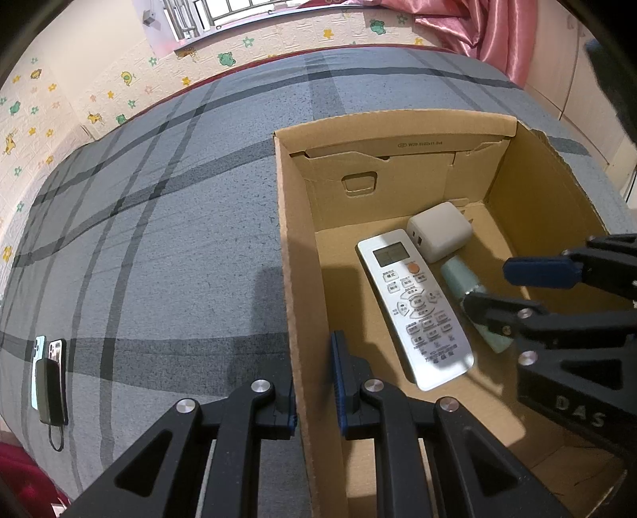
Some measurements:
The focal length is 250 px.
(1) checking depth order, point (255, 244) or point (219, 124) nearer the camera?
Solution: point (255, 244)
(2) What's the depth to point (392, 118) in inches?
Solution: 5.5 inches
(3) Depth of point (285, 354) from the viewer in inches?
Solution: 7.4 inches
